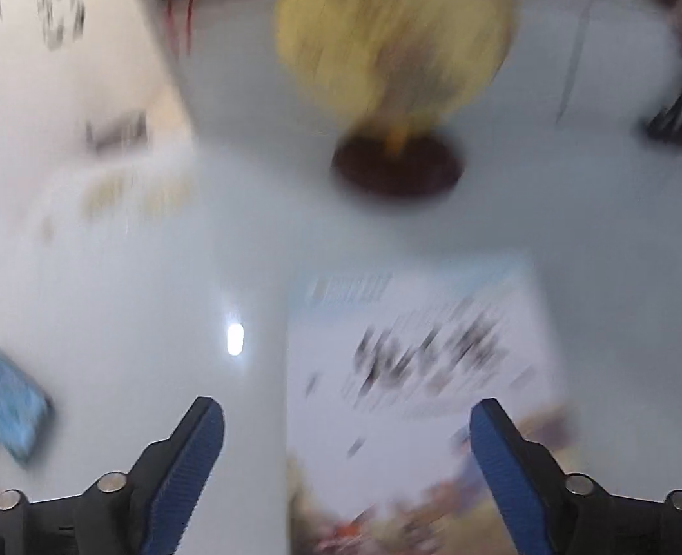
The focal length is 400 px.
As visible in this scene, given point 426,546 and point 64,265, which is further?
point 64,265

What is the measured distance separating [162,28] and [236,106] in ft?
0.48

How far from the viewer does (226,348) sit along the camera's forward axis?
0.31m

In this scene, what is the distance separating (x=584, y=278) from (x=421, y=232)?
16.2cm

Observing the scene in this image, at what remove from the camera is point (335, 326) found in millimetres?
251

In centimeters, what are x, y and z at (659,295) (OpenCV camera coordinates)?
(31.1, 1.3, 29.4)

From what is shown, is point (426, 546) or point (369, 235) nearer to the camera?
point (426, 546)

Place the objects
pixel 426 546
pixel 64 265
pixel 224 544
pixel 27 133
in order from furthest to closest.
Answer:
pixel 27 133 > pixel 64 265 > pixel 224 544 > pixel 426 546

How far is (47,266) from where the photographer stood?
401 millimetres

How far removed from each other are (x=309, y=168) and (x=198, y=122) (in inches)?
7.45

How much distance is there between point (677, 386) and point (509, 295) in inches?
7.83

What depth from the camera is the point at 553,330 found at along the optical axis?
0.959 ft

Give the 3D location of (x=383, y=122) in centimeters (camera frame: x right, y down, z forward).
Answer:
(3.4, -12.2, 29.6)

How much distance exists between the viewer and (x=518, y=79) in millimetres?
420

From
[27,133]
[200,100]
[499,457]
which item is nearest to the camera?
[499,457]

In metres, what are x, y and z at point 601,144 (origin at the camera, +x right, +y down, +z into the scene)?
(0.342, -0.180, 0.421)

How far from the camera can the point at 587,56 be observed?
37.1cm

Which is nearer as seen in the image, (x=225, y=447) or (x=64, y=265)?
(x=225, y=447)

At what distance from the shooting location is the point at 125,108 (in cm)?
149.0

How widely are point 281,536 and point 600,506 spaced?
22.5cm

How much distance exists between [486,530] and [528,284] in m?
0.16

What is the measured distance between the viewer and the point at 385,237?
1.190 feet

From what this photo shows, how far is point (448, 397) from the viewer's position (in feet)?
0.71
